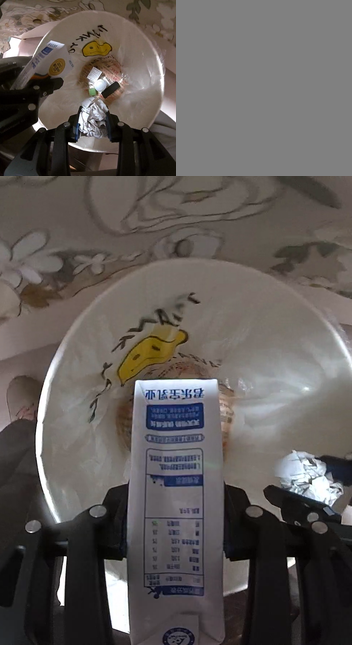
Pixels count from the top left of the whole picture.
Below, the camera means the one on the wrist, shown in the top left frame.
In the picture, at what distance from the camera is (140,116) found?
0.372ft

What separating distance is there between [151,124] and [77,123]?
9.6 centimetres

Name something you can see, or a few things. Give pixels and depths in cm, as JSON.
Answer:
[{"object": "black cylinder", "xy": [111, 90], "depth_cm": 34.2}, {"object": "white bin", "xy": [141, 57], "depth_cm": 10.8}]

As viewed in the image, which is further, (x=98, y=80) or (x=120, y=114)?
(x=98, y=80)

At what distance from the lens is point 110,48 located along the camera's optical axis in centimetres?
22.0

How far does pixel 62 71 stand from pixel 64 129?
7.6 cm

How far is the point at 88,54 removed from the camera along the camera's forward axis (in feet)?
0.886

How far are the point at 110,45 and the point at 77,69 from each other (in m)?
0.164

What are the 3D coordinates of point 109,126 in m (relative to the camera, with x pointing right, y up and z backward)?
(0.020, -0.037, -0.072)

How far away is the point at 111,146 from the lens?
0.110 m

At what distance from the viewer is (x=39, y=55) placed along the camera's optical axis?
3.55 inches

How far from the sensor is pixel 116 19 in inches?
3.45

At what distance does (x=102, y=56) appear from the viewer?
28.7 centimetres

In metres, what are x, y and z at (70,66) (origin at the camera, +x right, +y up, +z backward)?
(-0.026, 0.032, -0.118)

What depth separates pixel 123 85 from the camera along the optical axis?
0.326 m

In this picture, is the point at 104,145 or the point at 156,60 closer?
the point at 156,60

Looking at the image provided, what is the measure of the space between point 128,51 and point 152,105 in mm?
112

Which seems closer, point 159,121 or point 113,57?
point 159,121
